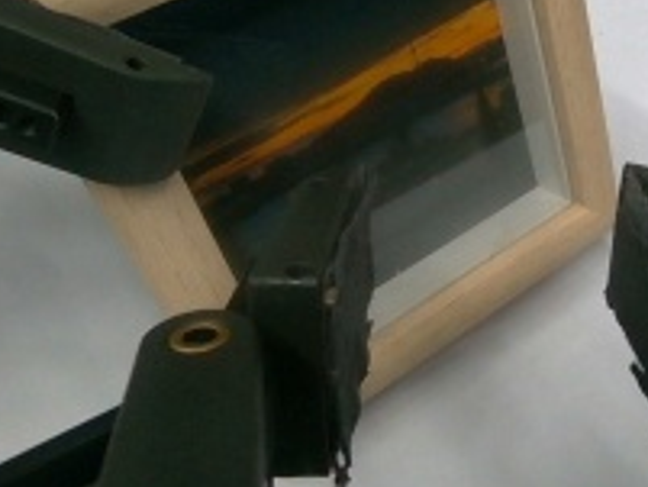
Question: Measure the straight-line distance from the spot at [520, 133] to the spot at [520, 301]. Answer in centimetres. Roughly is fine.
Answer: 5

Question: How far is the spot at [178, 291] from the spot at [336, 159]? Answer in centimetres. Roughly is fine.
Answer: 4

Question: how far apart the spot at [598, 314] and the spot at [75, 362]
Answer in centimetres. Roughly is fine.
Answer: 15

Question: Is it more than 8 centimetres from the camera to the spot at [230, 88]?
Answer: yes

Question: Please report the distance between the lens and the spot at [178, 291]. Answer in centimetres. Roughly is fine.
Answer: 14

